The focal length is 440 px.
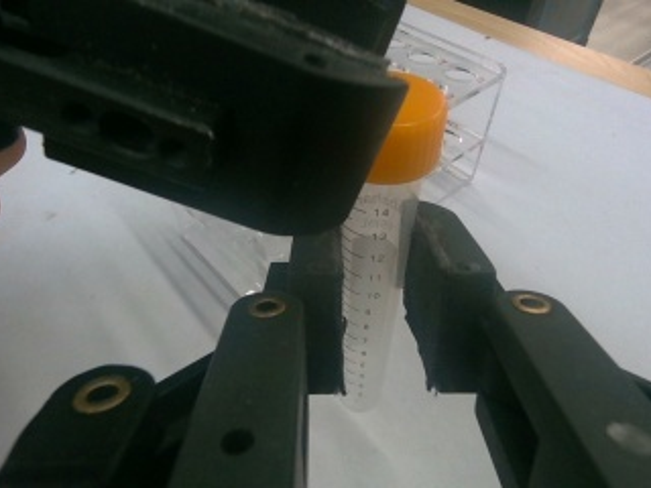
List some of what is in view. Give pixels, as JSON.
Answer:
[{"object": "clear tube", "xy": [371, 295]}]

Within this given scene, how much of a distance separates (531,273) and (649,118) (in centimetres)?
19.5

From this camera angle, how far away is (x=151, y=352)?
0.193m

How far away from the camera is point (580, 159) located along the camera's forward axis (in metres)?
0.281

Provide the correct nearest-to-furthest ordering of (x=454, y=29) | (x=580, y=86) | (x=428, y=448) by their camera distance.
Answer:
(x=428, y=448) < (x=580, y=86) < (x=454, y=29)

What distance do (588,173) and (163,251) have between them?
0.844 feet

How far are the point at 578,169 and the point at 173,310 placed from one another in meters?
0.253

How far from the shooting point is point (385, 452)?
163 mm

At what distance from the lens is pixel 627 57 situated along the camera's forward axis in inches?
74.41

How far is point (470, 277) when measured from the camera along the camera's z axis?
0.242 feet

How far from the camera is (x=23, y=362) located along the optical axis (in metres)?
0.191

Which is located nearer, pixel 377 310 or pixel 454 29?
pixel 377 310

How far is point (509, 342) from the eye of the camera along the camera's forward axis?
65mm

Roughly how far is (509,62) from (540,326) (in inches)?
14.75

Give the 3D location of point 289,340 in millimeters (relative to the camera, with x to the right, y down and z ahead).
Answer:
(-5, 14, 64)

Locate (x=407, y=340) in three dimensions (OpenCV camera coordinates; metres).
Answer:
(0.037, 0.043, 0.195)

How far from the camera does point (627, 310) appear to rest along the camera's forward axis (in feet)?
0.666

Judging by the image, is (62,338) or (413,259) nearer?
(413,259)
